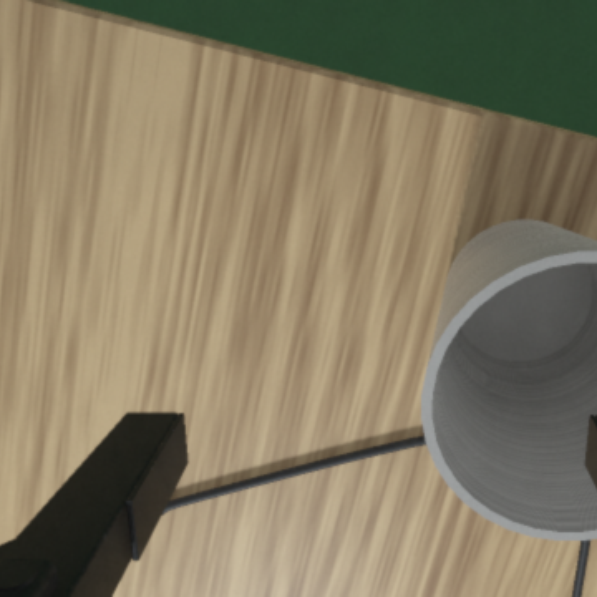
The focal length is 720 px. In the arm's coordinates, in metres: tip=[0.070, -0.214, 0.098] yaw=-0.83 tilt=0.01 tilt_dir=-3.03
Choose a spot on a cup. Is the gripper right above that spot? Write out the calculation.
Cup: at (567, 372)
Spot straight below the gripper: (390, 221)
Offset right in the image ≈ 0.070 m
Offset up in the image ≈ -0.054 m
Image right, in the arm's axes = (cos(yaw), sin(yaw)) = (cos(-0.83), sin(-0.83)) = (0.675, -0.738)
Image up, in the arm's axes = (-sin(yaw), cos(yaw)) = (0.738, 0.675)
Move = offset right × image right + offset up × image up = 0.070 × (0.675, -0.738) + (-0.054) × (0.738, 0.675) = (0.007, -0.088) m
New position = tip + move = (0.070, -0.214) + (0.007, -0.088) = (0.077, -0.302) m
Distance to move = √(0.007² + (-0.088)²) = 0.088 m
Lined up (within 0.02 m)? 0.088 ≥ 0.02, so no
